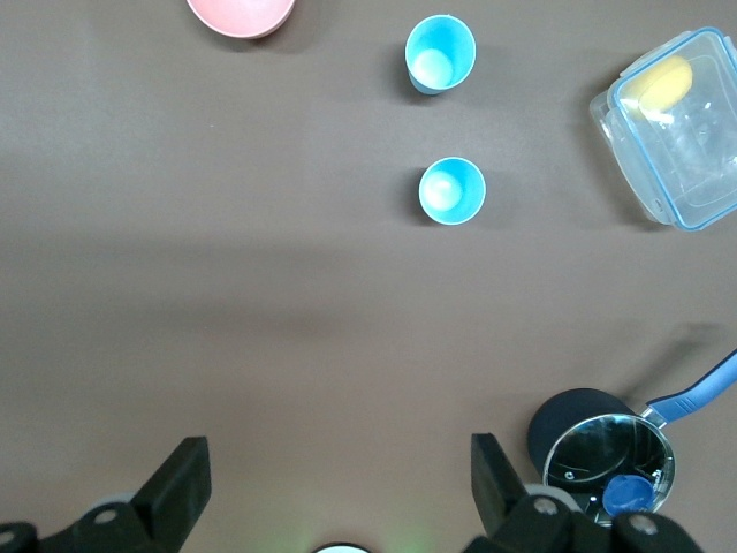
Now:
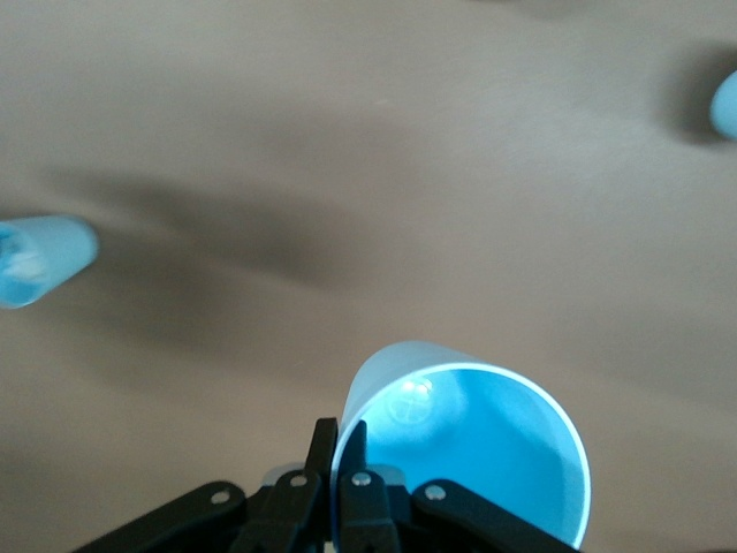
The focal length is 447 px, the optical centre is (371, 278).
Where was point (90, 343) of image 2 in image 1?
[47, 352]
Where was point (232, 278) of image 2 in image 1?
[142, 270]
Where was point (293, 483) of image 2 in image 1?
on the gripper
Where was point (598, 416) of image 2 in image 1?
[428, 306]
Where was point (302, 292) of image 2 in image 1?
[194, 267]
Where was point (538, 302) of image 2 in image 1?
[355, 231]
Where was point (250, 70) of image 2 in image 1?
[123, 124]
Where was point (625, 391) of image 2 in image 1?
[439, 281]
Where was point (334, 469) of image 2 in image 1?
on the gripper
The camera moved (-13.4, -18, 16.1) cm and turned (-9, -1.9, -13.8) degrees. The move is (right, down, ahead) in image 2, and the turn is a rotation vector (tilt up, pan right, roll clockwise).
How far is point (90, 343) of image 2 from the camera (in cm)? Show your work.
Same point in image 1: (47, 352)
Lens distortion: small
Corrected for the turn = (47, 352) rotated by (9, 1.9, 13.8) degrees = (69, 205)
Parallax in y = 205 − 343 = -138 px
Pixels from centre = 205 − 278 = -73 px
Depth = (focal length × move down − pixels from centre × move ahead) / parallax = (447 × (-18) − (-73) × 16.1) / (-138) = (-8046 − (-1175.3)) / (-138) = -6870.7 / (-138) = 49.8 cm
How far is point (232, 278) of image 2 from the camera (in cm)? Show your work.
Same point in image 1: (142, 270)
Lens distortion: small
Corrected for the turn = (142, 270) rotated by (9, 1.9, 13.8) degrees = (172, 147)
Parallax in y = 147 − 278 = -131 px
Pixels from centre = 147 − 278 = -131 px
Depth = (focal length × move down − pixels from centre × move ahead) / parallax = (447 × (-18) − (-131) × 16.1) / (-131) = (-8046 − (-2109.1)) / (-131) = -5936.9 / (-131) = 45.3 cm
